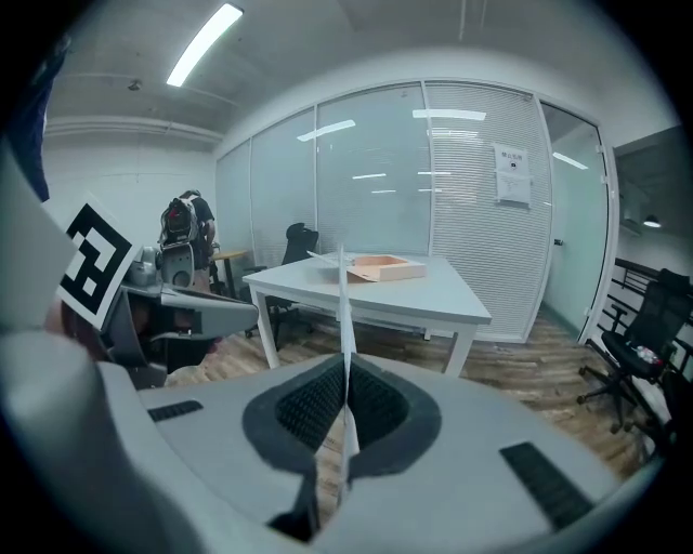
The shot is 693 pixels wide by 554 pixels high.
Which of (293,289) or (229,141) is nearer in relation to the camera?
(293,289)

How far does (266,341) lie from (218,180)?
3116 millimetres

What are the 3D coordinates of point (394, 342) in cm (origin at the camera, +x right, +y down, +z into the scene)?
(43.1, 60.0, 136.6)

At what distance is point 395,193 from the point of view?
4.165ft

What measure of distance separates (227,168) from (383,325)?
10.826 ft

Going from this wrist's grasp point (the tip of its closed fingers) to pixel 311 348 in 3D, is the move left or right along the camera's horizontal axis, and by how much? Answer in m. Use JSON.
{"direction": "left", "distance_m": 0.296}

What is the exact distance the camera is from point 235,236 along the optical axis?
2315 mm

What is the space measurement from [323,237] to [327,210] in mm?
280

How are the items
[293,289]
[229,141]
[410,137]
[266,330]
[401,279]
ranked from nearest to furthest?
1. [293,289]
2. [401,279]
3. [266,330]
4. [410,137]
5. [229,141]

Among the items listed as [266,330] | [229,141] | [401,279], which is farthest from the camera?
[229,141]

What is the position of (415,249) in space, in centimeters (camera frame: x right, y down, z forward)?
(58.7, -22.0, 132.3)

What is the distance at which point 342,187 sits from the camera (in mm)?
1444

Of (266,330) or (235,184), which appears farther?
(235,184)

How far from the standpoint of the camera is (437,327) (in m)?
0.431

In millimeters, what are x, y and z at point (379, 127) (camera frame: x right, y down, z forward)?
(296, -1324, 1149)

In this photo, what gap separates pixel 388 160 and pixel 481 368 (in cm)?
185.0

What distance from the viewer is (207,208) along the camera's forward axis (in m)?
1.311

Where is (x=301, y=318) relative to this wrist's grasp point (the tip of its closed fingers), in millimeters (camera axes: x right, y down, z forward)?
(-507, 447, 1705)

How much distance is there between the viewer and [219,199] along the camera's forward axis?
2325 mm

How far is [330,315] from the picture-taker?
6.109 feet

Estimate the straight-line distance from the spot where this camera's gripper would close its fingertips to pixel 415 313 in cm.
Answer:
39.7

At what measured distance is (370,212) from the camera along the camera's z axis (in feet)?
4.599

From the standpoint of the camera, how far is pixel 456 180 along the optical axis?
1.042 meters

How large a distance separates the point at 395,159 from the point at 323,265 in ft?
3.609

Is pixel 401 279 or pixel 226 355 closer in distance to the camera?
pixel 401 279

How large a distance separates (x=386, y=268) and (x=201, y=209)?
1806mm

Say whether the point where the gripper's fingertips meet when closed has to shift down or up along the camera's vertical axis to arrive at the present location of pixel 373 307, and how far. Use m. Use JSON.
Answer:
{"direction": "down", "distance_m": 0.048}
